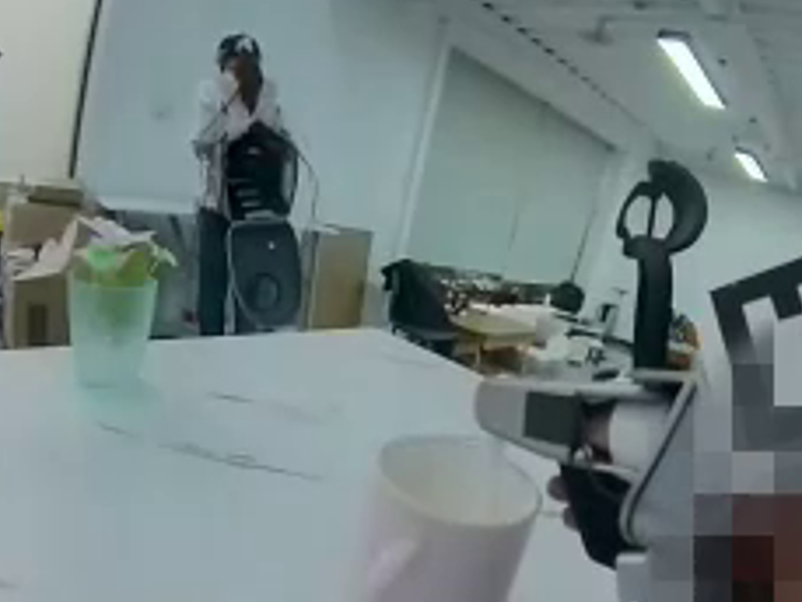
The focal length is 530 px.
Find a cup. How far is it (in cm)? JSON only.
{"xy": [446, 530], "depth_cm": 21.0}
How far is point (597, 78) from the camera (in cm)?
433.2
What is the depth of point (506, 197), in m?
4.528
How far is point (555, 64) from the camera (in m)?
4.145
